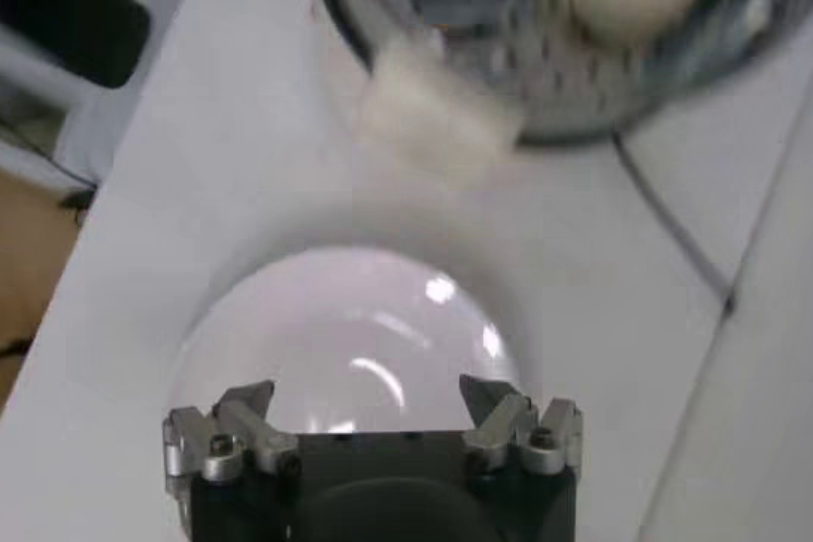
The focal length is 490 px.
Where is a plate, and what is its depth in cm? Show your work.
Location: (324, 336)
Edges: (187, 339), (501, 339)
Apparent span = 501 - 187 = 314 px
Real span ~ 27.2 cm
Depth = focal length * real span / apparent span = 490 * 27.2 / 314 = 42.4 cm
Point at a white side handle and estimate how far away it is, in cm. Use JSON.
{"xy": [440, 111], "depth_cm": 25.4}
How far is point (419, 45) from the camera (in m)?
0.244
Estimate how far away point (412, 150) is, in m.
0.270
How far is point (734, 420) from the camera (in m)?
0.484
